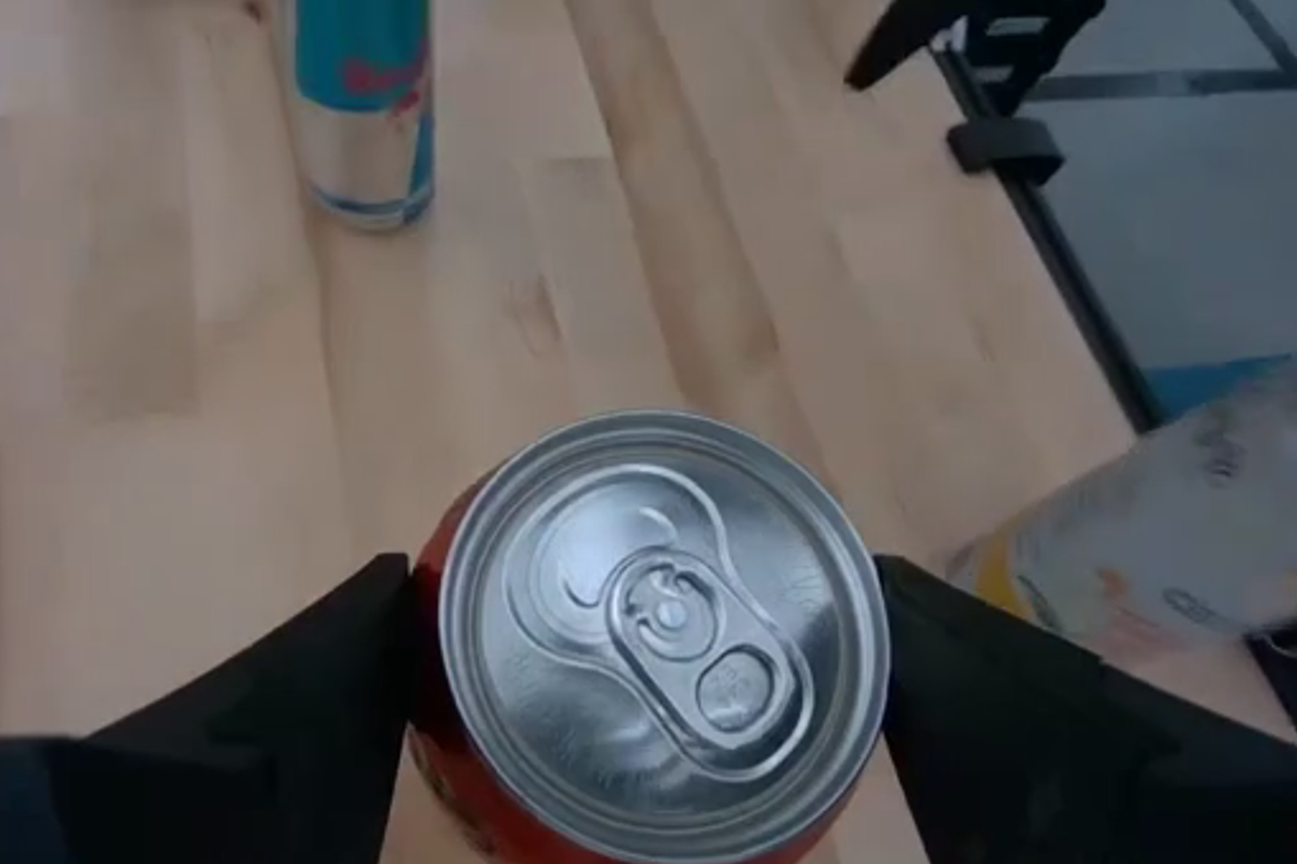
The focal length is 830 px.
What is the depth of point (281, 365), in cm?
31.3
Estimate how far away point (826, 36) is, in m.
0.44
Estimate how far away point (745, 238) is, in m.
0.37
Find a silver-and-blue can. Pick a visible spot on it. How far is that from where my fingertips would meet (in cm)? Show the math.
Where the fingertips would meet: pixel (660, 605), depth ~ 11.0 cm
Silver-and-blue can: pixel (365, 113), depth ~ 28.4 cm
Ahead = object depth - fingertip depth = 28.4 - 11.0 = 17.4 cm
Right of the fingertips ~ -8.6 cm
Down from the fingertips ~ -13.9 cm
Straight-line distance = sqrt(ahead**2 + right**2 + down**2) = sqrt(17.4**2 + (-8.6)**2 + (-13.9)**2) = 23.9 cm
